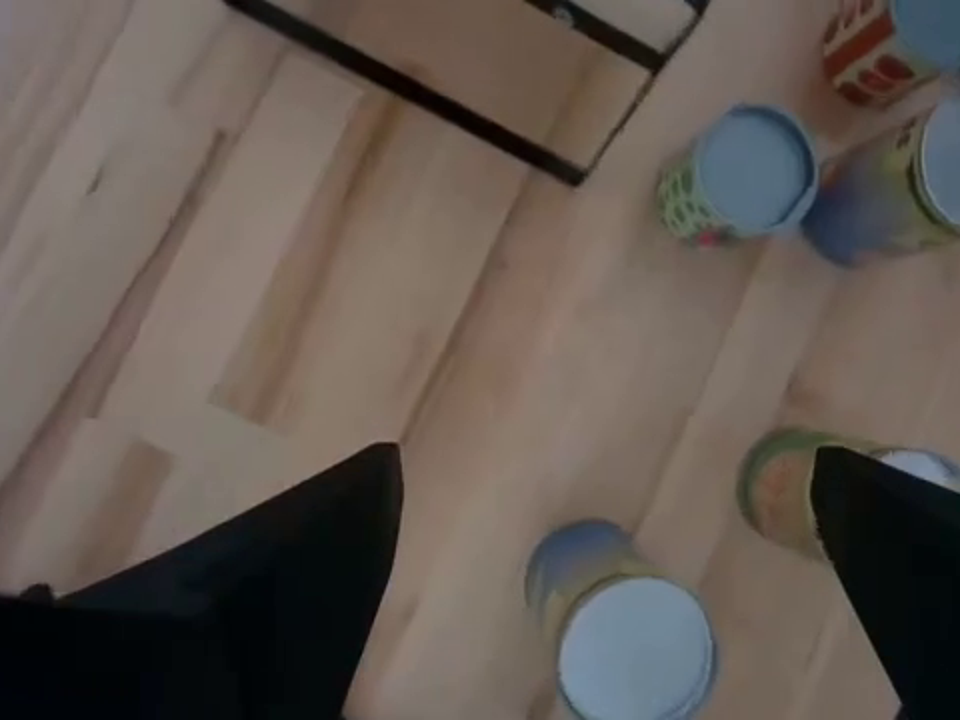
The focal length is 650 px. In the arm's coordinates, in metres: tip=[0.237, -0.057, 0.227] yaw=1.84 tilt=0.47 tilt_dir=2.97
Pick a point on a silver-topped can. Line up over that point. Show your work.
Silver-topped can: pixel (937, 187)
Going straight down, the gripper lands at: (488, 433)
Error right in the picture ≈ 0.185 m
Error up in the picture ≈ 0.109 m
Picture right, in the arm's axes = (cos(yaw), sin(yaw)) = (cos(1.84), sin(1.84)) = (-0.266, 0.964)
Picture up, in the arm's axes = (-sin(yaw), cos(yaw)) = (-0.964, -0.266)
Move = error right × picture right + error up × picture up = 0.185 × (-0.266, 0.964) + 0.109 × (-0.964, -0.266) = (-0.154, 0.149) m
Goal = tip + move = (0.237, -0.057) + (-0.154, 0.149) = (0.083, 0.092) m
Length of the move = √((-0.154)² + 0.149²) = 0.214 m
Lined up before the move (within 0.02 m)? 0.214 ≥ 0.02, so no
